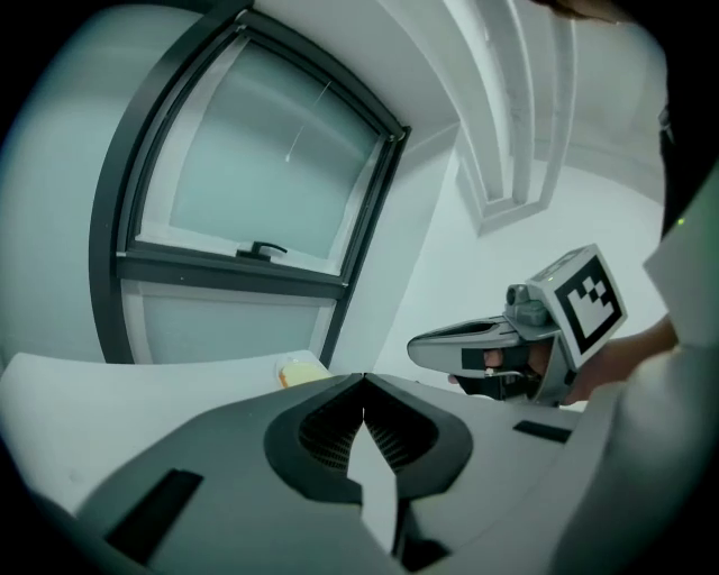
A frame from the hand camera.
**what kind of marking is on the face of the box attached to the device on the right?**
it has a black and white blocky square pattern, like a printed tracking marker.

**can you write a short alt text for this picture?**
a fisheye view over a gripper's jaws in a pale room, with a window on the left and a hand holding another gripper on the right.

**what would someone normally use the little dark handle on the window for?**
it's for opening, closing or latching the window.

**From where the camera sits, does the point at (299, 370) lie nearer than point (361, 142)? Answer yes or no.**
yes

